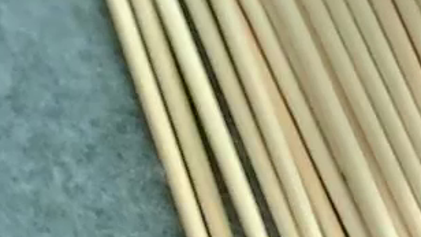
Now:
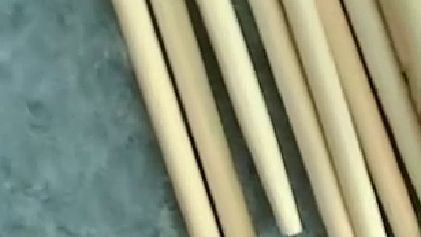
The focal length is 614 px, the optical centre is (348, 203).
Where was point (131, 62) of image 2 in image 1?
[168, 182]
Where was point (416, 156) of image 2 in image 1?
[356, 230]
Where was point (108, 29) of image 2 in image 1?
[153, 163]
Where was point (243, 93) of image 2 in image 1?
[241, 196]
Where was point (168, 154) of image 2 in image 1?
out of view
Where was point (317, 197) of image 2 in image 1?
out of view
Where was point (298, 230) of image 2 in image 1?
out of view
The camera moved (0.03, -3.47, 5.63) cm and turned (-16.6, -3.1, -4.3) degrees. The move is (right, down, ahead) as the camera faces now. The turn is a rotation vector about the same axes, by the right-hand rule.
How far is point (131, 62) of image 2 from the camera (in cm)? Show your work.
In image 1: (168, 182)
Lens distortion: small
With the camera's turn undone = (168, 182) rotated by (16.6, 3.1, 4.3) degrees = (204, -14)
Shift in y = -14 - 62 = -76 px
Pixels from centre = -14 - 203 = -217 px
Depth = (focal length × move down - pixels from centre × move ahead) / shift = (614 × (-3.47) - (-217) × 5.63) / (-76) = (-2130.58 - (-1221.71)) / (-76) = -908.87 / (-76) = 12.0 cm
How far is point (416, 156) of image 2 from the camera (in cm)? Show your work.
In image 1: (356, 230)
Lens distortion: small
With the camera's turn undone = (356, 230) rotated by (16.6, 3.1, 4.3) degrees = (395, 51)
Shift in y = 51 - 156 = -105 px
Pixels from centre = 51 - 203 = -152 px
Depth = (focal length × move down - pixels from centre × move ahead) / shift = (614 × (-3.47) - (-152) × 5.63) / (-105) = (-2130.58 - (-855.76)) / (-105) = -1274.82 / (-105) = 12.1 cm
